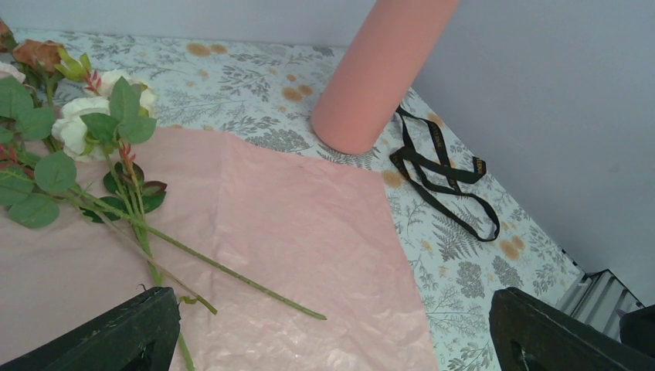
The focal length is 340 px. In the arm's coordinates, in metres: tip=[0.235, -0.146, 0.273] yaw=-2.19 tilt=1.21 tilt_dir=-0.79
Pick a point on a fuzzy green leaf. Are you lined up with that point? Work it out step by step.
Fuzzy green leaf: at (17, 185)
Going straight down, the gripper lands: below the image
Error right in the image ≈ -0.219 m
Error up in the image ≈ 0.167 m
Image right, in the arm's axes = (cos(yaw), sin(yaw)) = (cos(-2.19), sin(-2.19)) = (-0.580, -0.814)
Image up, in the arm's axes = (-sin(yaw), cos(yaw)) = (0.814, -0.580)
Move = error right · image right + error up · image up = -0.219 · (-0.580, -0.814) + 0.167 · (0.814, -0.580) = (0.263, 0.081) m
Goal = tip + move = (0.235, -0.146) + (0.263, 0.081) = (0.498, -0.065) m
Length of the move = √(0.263² + 0.081²) = 0.275 m
Lined up (within 0.02 m)? 0.275 ≥ 0.02, so no
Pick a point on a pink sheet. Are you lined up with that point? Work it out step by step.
Pink sheet: at (280, 212)
Going straight down, the gripper lands: below the image
Error right in the image ≈ 0.038 m
Error up in the image ≈ 0.232 m
Image right, in the arm's axes = (cos(yaw), sin(yaw)) = (cos(-2.19), sin(-2.19)) = (-0.580, -0.814)
Image up, in the arm's axes = (-sin(yaw), cos(yaw)) = (0.814, -0.580)
Move = error right · image right + error up · image up = 0.038 · (-0.580, -0.814) + 0.232 · (0.814, -0.580) = (0.167, -0.165) m
Goal = tip + move = (0.235, -0.146) + (0.167, -0.165) = (0.402, -0.311) m
Length of the move = √(0.167² + (-0.165)²) = 0.235 m
Lined up (within 0.02 m)? 0.235 ≥ 0.02, so no
